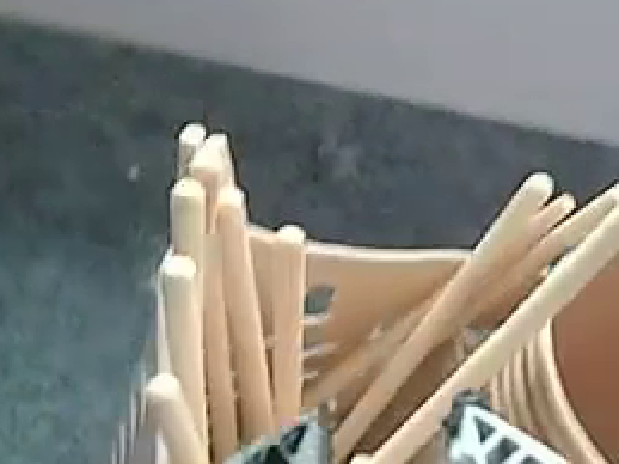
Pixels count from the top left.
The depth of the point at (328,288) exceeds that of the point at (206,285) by 48 mm.
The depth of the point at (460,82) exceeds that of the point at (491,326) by 241 mm.
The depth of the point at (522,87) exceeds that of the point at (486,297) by 249 mm.
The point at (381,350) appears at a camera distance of 253 mm.
